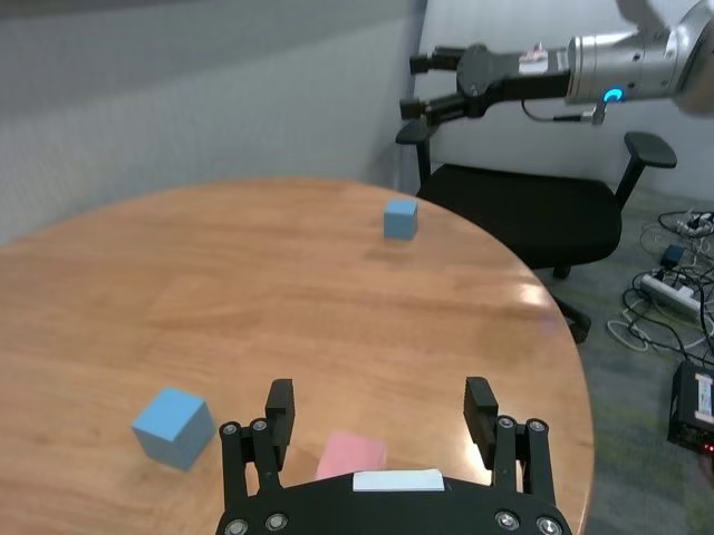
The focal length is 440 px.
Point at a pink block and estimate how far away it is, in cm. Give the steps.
Position in the image: (348, 454)
Endpoints: (322, 455), (385, 455)
Size in pixels = 385 - 322 = 63 px
Physical size: about 3.1 cm
Depth = focal length * physical size / size in pixels = 440 * 3.1 / 63 = 21.7 cm
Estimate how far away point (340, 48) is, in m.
0.984
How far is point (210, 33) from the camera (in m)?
0.662
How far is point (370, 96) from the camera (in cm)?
116.6
